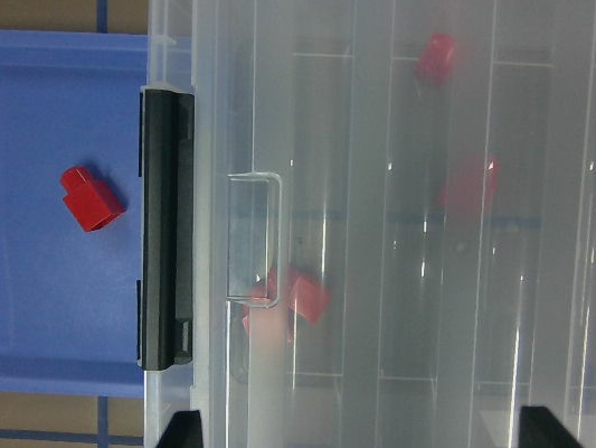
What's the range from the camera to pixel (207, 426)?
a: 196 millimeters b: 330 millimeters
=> b
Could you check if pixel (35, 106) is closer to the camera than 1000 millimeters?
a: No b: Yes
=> b
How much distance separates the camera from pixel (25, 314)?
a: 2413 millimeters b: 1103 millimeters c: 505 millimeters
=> c
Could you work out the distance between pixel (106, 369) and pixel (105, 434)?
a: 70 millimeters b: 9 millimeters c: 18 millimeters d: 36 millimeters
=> a
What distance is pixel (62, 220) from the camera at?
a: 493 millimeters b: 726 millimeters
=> a
